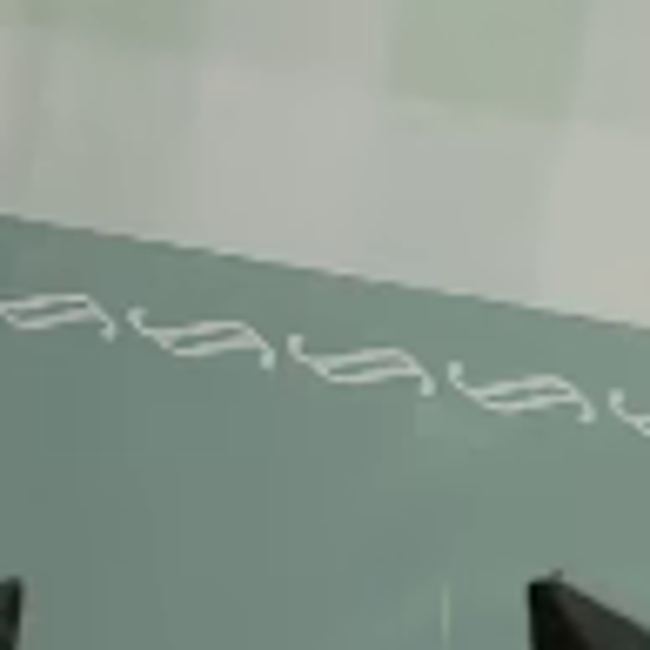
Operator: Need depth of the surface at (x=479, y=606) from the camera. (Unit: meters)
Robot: Roughly 0.346 m.
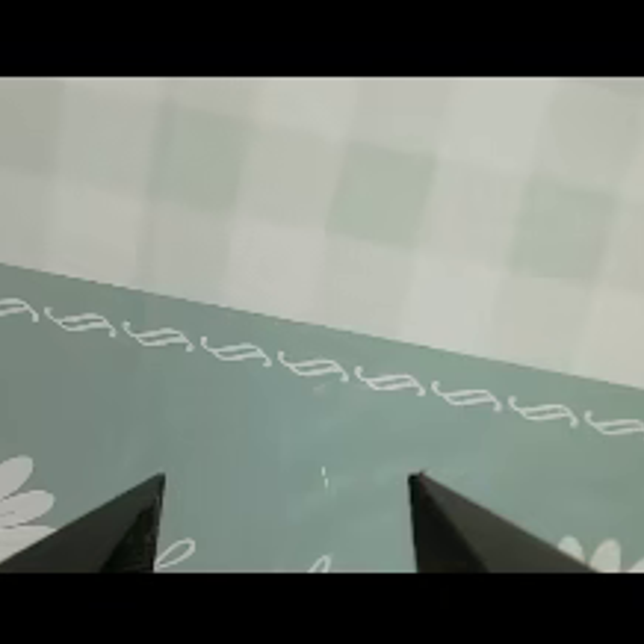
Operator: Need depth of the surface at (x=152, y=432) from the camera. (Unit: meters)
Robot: Roughly 0.310 m.
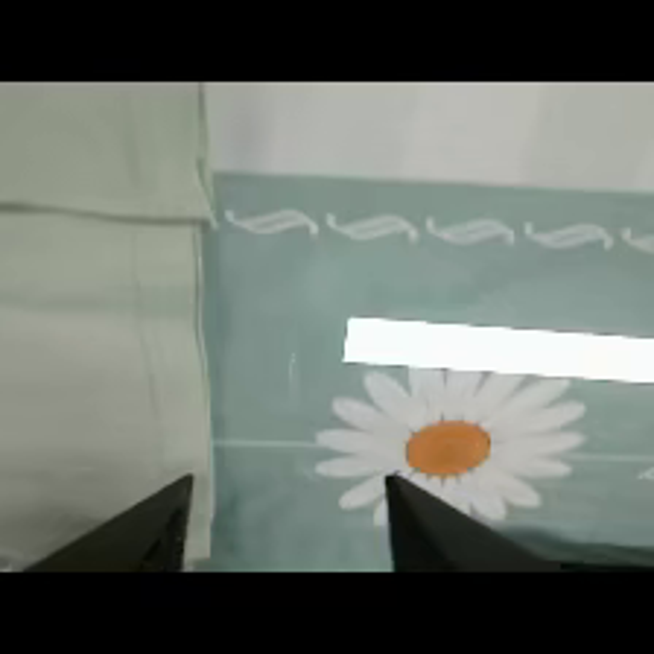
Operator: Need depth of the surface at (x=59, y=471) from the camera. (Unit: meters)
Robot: Roughly 0.327 m.
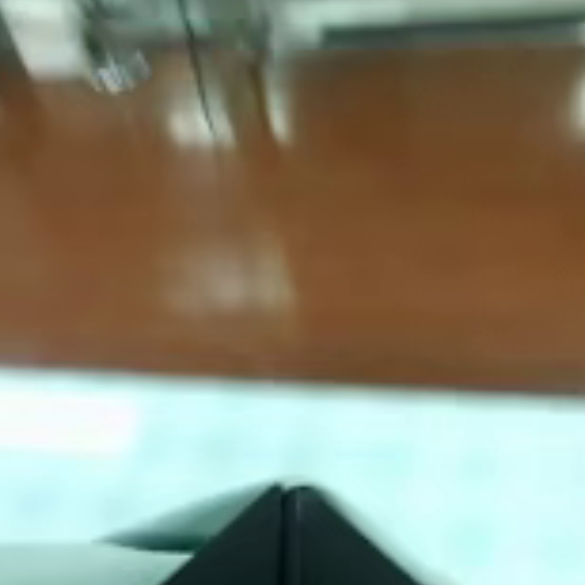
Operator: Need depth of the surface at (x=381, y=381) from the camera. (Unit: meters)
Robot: Roughly 0.820 m.
